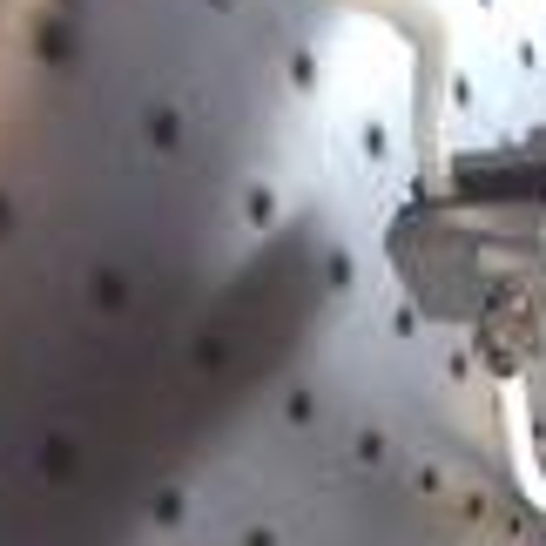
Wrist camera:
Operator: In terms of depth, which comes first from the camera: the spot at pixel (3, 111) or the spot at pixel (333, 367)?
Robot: the spot at pixel (3, 111)
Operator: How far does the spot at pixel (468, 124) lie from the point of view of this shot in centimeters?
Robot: ~18.3 centimetres
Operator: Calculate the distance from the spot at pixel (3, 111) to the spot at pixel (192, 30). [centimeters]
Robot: ~3.9 centimetres
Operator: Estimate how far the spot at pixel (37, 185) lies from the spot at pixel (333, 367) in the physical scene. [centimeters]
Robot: ~7.3 centimetres
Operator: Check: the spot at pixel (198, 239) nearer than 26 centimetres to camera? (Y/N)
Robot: Y
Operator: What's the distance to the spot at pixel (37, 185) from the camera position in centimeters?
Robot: ~11.6 centimetres
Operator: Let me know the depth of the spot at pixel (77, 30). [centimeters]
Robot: ~11.9 centimetres
